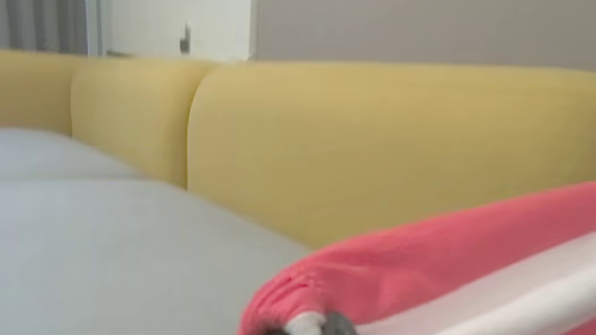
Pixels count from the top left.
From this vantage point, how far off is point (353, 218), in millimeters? 984 mm
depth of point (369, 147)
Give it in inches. 38.0 in
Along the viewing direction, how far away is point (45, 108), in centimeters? 253.3 cm
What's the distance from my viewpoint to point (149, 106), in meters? 1.792 m
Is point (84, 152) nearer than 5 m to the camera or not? Yes
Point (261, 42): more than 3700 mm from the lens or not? No
